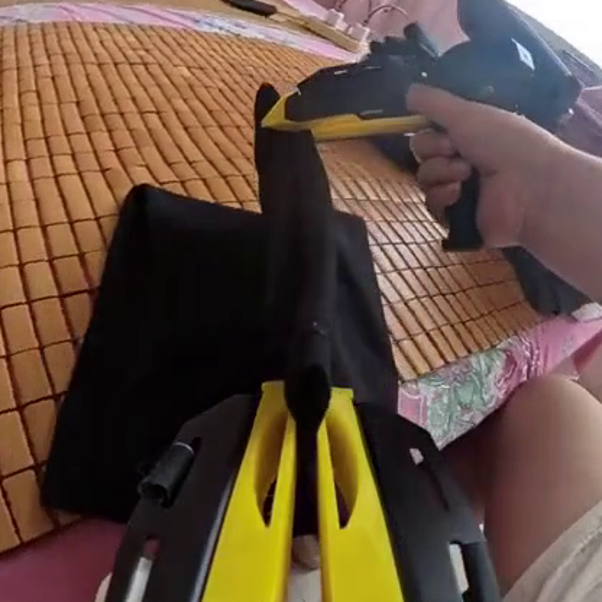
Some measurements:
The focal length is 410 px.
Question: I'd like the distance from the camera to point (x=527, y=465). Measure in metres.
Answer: 0.318

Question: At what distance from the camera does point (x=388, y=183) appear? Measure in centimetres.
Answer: 54.7

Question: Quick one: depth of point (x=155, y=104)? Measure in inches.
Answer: 18.2

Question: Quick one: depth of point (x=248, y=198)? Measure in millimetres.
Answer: 393

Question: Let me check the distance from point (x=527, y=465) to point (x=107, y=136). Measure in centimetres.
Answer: 52.7

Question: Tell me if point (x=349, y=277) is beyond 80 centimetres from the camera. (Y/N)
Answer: N

